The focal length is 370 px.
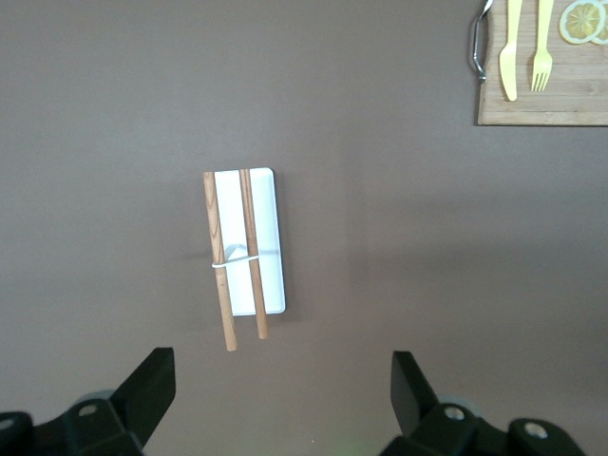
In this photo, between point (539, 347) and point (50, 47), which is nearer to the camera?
point (50, 47)

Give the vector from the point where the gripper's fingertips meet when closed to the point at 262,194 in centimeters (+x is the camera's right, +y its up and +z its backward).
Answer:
(-5.9, 12.2, -41.6)

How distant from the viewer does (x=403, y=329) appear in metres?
0.624

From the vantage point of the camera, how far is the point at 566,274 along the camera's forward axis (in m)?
0.601

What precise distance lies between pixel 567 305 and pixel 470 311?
16.1cm

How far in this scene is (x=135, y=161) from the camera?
0.584 metres

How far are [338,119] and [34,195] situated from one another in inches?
19.96

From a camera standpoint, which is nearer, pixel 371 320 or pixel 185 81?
pixel 185 81

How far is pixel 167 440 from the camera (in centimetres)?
67.1

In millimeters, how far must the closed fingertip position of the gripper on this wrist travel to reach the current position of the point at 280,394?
537

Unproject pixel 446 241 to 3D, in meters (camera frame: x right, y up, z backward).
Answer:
(0.226, -0.016, -0.596)

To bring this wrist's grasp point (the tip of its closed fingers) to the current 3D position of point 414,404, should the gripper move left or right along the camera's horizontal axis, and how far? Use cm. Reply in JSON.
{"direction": "right", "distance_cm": 4.5}

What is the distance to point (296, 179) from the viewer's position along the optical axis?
22.97 inches

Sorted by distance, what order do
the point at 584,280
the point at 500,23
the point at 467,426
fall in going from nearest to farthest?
1. the point at 467,426
2. the point at 500,23
3. the point at 584,280

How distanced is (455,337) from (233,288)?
385 mm

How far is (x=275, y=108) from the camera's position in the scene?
565 millimetres

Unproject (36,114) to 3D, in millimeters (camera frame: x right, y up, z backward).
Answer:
(-425, 185, -573)

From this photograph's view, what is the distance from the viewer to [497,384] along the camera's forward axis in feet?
2.093

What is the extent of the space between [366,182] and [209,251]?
0.911 feet

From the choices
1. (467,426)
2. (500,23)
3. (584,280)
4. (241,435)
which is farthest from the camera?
(241,435)

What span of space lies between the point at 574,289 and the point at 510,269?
4.48 inches

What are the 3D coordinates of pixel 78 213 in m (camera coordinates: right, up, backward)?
(-0.375, 0.031, -0.599)

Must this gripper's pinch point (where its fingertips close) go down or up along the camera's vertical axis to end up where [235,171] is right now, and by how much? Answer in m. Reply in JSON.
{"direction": "up", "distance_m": 0.158}

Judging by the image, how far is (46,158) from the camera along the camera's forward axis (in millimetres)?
585

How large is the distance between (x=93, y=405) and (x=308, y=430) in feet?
2.089

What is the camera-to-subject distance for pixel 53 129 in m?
0.577
